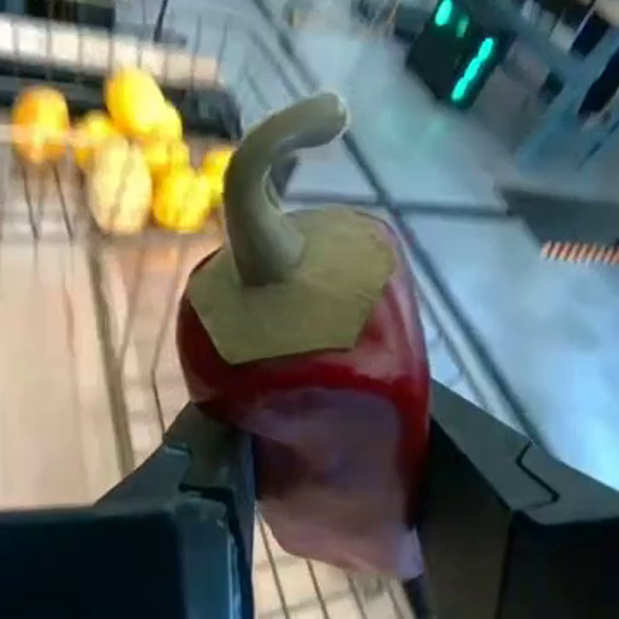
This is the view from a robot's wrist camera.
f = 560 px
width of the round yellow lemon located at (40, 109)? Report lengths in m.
approximately 0.049m
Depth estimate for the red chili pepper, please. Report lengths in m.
approximately 0.077m
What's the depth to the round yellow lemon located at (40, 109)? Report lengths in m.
approximately 0.501m
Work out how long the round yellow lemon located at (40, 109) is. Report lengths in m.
approximately 0.071m
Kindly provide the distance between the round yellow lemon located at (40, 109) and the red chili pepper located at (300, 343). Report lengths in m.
approximately 0.508m
